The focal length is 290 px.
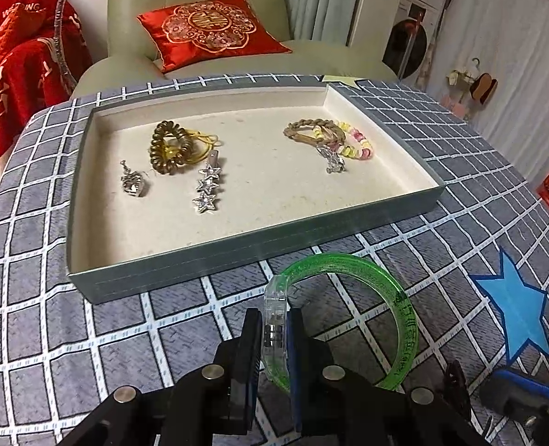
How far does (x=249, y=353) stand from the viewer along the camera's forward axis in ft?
0.280

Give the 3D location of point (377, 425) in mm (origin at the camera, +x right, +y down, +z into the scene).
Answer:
(25, 47, 52)

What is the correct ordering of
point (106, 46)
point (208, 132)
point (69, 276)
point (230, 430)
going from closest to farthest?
point (230, 430), point (69, 276), point (208, 132), point (106, 46)

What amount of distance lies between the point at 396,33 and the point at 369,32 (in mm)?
536

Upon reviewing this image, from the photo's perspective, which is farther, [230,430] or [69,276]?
[69,276]

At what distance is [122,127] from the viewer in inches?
10.52

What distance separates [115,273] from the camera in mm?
133

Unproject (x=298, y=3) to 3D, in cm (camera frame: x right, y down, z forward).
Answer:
(11.0, -103.4, 104.6)

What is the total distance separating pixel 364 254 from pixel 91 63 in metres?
1.605

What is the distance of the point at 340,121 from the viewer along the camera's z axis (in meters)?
0.339

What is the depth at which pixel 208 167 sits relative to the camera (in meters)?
0.226

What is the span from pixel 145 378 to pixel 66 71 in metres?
0.837

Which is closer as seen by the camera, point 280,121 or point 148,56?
point 280,121

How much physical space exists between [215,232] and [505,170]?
0.481 m

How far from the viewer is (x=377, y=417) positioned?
5.5 cm

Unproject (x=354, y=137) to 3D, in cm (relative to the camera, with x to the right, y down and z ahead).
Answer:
(9.1, -9.9, 30.9)

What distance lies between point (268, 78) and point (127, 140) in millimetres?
260

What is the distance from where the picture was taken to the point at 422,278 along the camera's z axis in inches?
7.56

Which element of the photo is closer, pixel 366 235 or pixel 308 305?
pixel 308 305

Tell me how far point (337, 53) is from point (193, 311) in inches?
39.24

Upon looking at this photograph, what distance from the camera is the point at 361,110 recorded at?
304 millimetres

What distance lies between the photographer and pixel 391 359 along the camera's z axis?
5.84 inches

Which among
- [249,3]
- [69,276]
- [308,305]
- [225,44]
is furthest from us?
[249,3]
